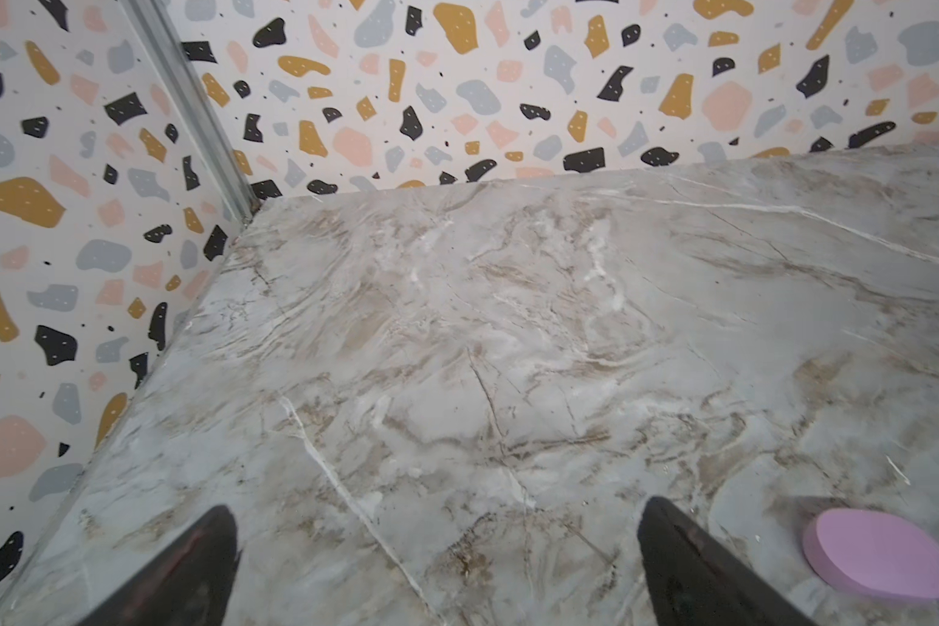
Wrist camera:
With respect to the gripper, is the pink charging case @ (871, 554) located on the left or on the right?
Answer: right
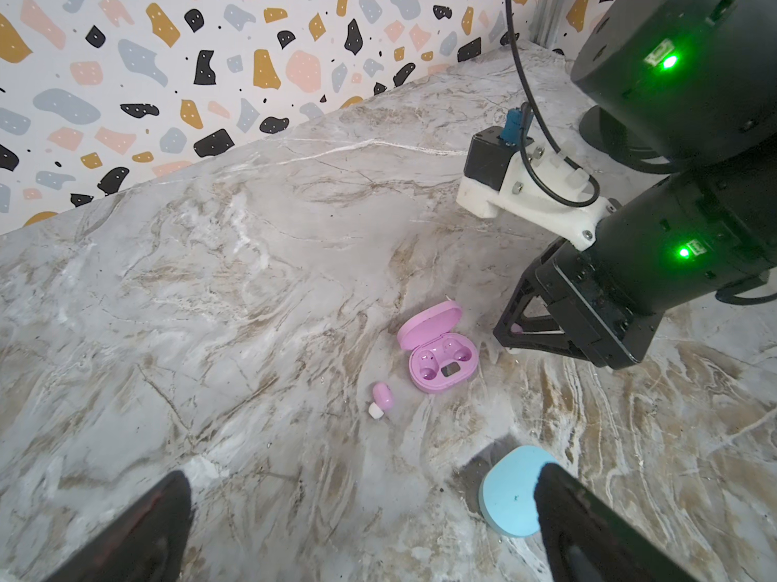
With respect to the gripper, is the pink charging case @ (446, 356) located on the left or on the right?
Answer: right
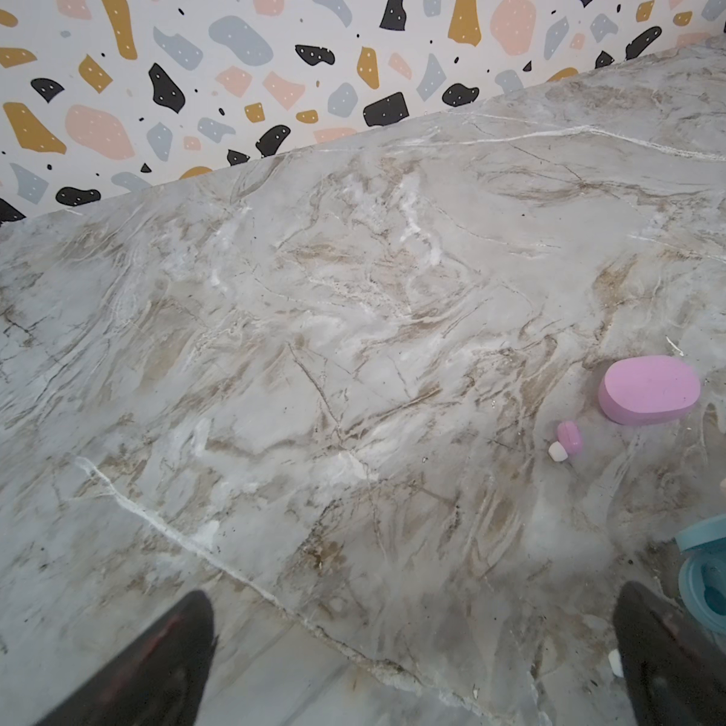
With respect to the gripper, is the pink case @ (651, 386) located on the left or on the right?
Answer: right
